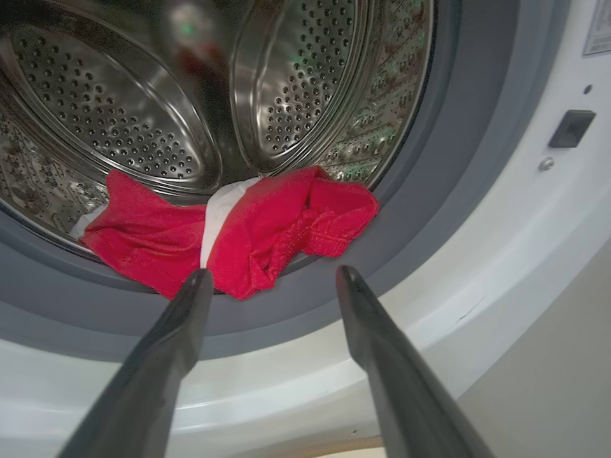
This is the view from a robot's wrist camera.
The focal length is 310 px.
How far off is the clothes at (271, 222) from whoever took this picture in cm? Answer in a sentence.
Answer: The camera sees the clothes at (271, 222) at a depth of 25 cm.
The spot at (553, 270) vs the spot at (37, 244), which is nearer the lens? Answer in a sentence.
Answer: Comparing the spot at (553, 270) with the spot at (37, 244), the nearer to the camera is the spot at (37, 244).
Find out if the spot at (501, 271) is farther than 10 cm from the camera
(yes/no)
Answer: Yes
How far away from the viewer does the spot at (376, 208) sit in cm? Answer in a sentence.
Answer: The spot at (376, 208) lies at roughly 24 cm from the camera.
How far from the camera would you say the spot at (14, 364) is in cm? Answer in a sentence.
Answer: The estimated depth of the spot at (14, 364) from the camera is 18 cm.
